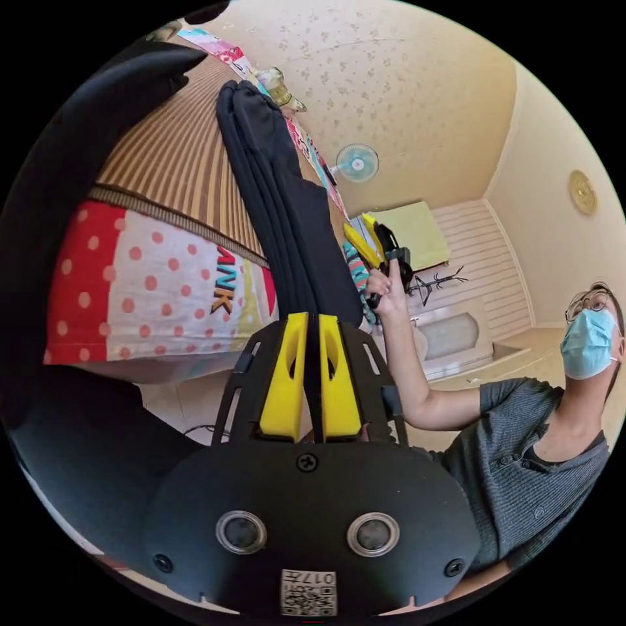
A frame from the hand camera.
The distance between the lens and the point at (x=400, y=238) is 2.11 meters.
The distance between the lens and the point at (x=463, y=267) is 2.06 meters.
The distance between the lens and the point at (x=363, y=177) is 1.32 meters.
